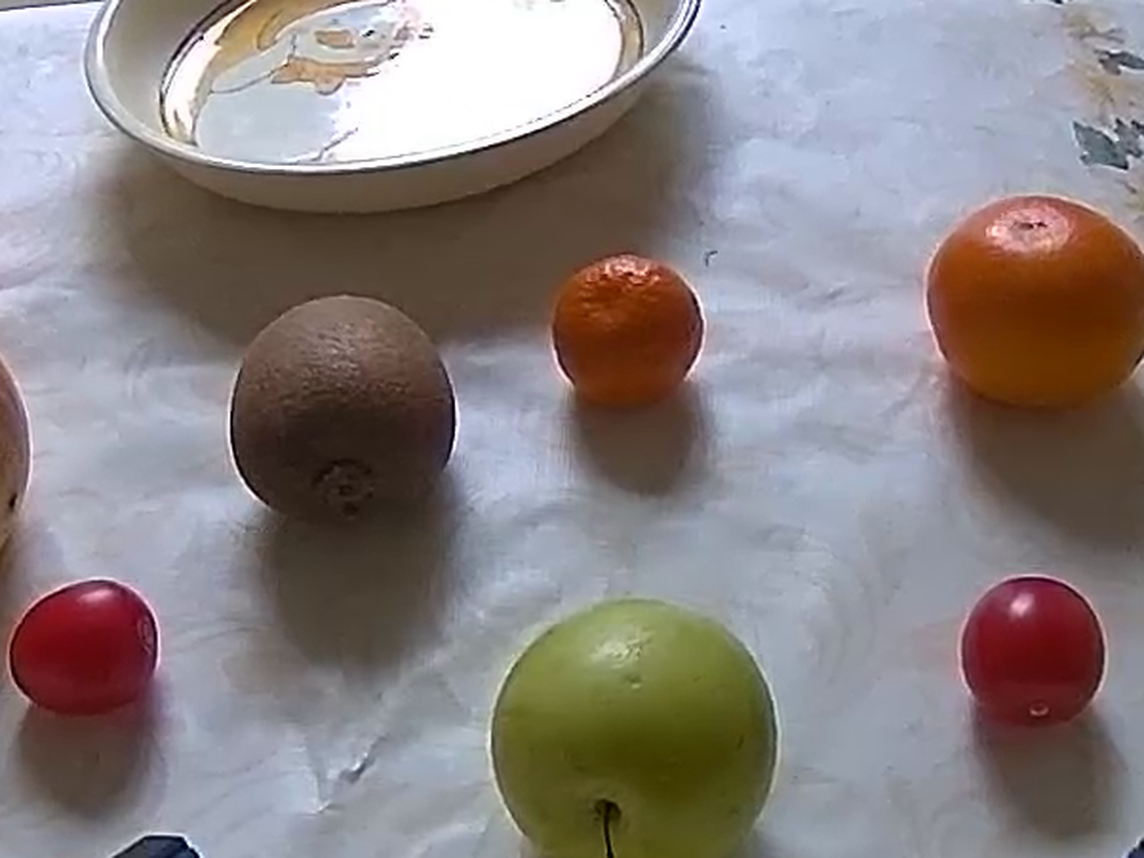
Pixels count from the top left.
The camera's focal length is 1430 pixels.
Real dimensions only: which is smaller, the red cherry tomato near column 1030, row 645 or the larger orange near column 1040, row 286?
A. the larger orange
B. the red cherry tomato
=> B
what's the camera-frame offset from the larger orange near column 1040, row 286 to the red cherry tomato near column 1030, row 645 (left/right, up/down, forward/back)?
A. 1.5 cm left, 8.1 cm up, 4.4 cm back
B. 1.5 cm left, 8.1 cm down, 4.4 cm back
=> B
